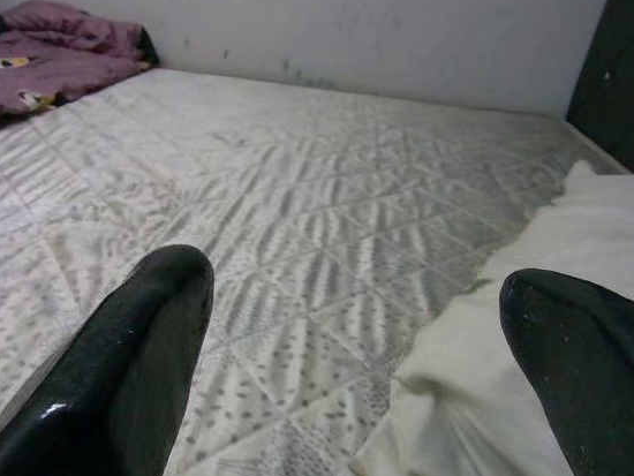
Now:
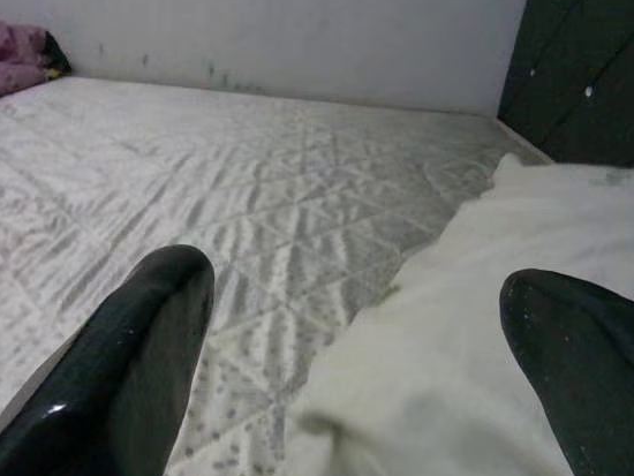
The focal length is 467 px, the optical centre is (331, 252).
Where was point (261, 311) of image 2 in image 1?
[352, 294]
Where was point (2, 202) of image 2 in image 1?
[122, 185]
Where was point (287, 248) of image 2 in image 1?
[370, 239]
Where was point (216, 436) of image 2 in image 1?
[325, 393]
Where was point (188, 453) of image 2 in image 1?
[304, 404]
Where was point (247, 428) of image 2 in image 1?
[350, 388]
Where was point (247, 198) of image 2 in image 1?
[330, 191]
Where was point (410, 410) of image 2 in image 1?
[507, 377]
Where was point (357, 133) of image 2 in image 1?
[427, 131]
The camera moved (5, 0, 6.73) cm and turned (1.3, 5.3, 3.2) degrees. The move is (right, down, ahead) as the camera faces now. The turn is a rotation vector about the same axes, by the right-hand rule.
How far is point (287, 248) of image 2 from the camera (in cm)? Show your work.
In image 1: (370, 239)
Lens distortion: small
Without the rotation = (370, 239) rotated by (-1.3, -5.3, -3.2) degrees = (326, 249)
Parallax in x = 326 - 287 = 39 px
Pixels from centre = 326 - 331 = -5 px
Depth = (focal length · move right - pixels from centre · move ahead) / parallax = (467 · 5 - (-5) · 6.73) / 39 = (2335 - (-33.65)) / 39 = 2368.65 / 39 = 60.7 cm
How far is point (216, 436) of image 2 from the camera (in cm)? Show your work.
In image 1: (325, 393)
Lens distortion: small
Without the rotation = (325, 393) rotated by (-1.3, -5.3, -3.2) degrees = (290, 407)
Parallax in x = 290 - 216 = 74 px
Pixels from centre = 290 - 331 = -41 px
Depth = (focal length · move right - pixels from centre · move ahead) / parallax = (467 · 5 - (-41) · 6.73) / 74 = (2335 - (-275.93)) / 74 = 2610.93 / 74 = 35.3 cm
